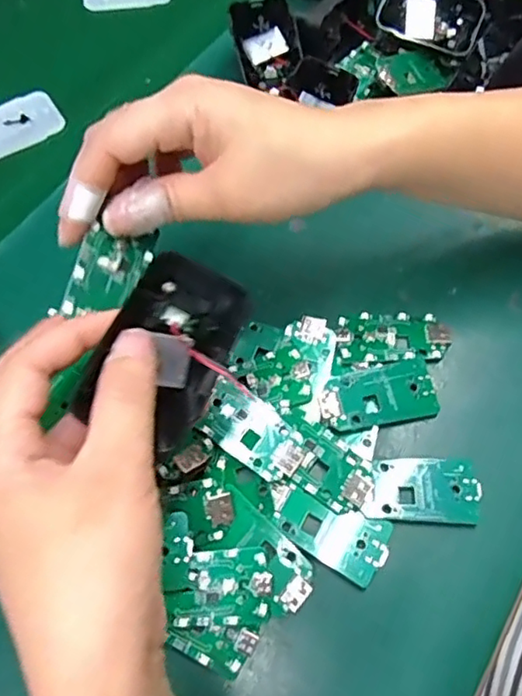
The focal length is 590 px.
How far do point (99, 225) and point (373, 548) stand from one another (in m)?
0.194

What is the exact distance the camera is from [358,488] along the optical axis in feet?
0.953

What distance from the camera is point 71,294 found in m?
0.243

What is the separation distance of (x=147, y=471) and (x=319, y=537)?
123 mm

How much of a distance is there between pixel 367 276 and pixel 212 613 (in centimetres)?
19.8

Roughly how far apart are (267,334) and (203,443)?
0.232ft

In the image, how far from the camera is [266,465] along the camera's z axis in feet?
0.975

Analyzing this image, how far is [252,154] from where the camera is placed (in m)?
0.223

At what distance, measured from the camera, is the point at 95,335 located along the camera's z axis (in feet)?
0.756

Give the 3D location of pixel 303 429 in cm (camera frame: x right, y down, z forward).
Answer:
(2.2, 4.2, 30.6)

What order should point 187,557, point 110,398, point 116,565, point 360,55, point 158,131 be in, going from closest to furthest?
point 116,565, point 110,398, point 158,131, point 187,557, point 360,55

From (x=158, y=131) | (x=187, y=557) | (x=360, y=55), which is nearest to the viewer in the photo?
(x=158, y=131)

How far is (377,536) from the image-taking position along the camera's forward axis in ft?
0.941

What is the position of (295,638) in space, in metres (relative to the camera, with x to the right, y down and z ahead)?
(0.016, 0.133, 0.280)

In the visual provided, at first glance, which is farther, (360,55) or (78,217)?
(360,55)

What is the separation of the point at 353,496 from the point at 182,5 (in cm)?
40.3

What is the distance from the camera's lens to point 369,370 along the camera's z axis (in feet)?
1.048

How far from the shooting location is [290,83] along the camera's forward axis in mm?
377

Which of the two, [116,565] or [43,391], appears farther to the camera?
[43,391]

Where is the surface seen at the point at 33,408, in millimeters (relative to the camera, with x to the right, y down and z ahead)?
(-77, 20, 208)

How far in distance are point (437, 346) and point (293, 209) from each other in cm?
13.6

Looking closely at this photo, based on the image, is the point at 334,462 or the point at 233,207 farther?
the point at 334,462

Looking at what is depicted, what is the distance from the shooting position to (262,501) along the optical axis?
0.295 meters
